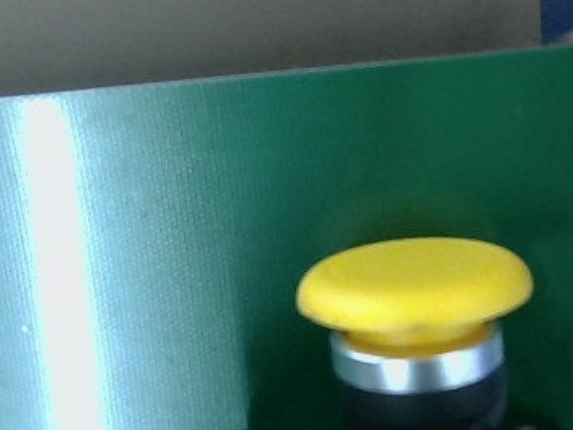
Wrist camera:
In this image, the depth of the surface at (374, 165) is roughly 14.7 cm.
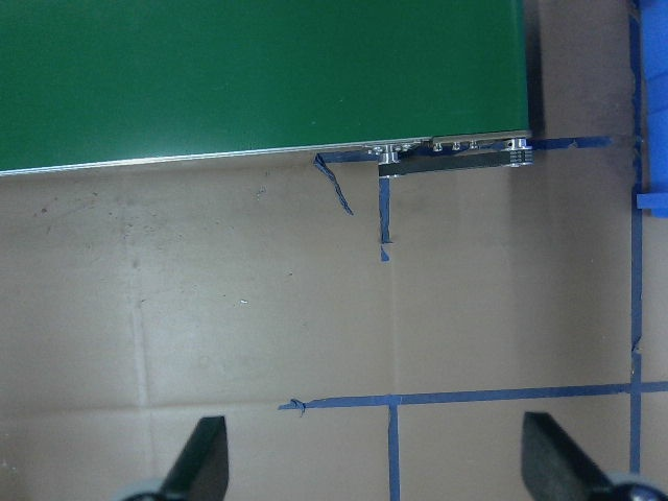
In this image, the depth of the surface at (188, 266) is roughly 47.3 cm.
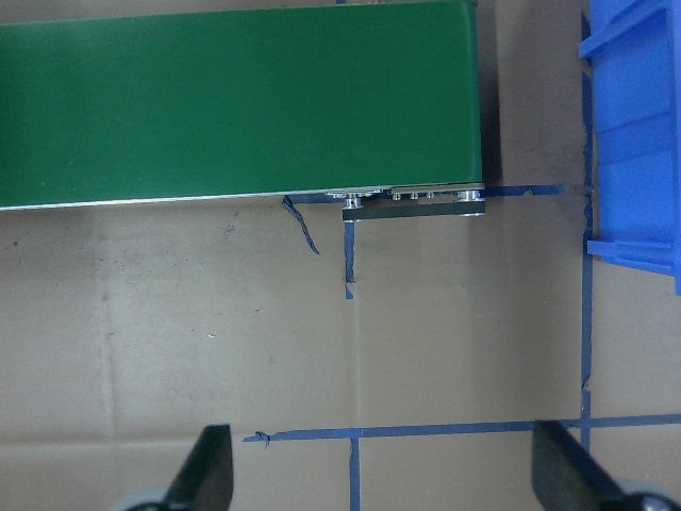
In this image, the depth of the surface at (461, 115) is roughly 41.5 cm.
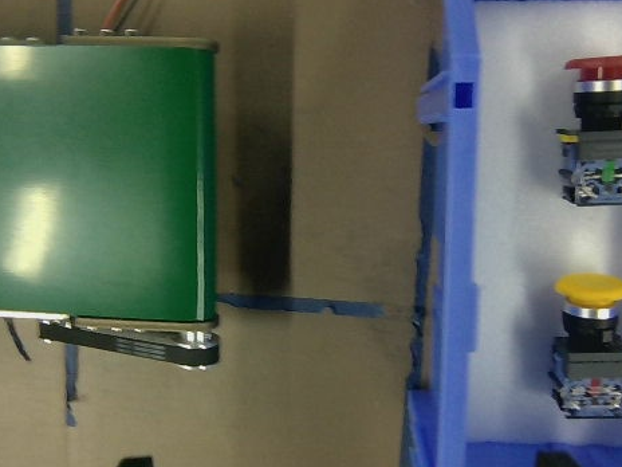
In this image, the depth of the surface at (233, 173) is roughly 40.9 cm.
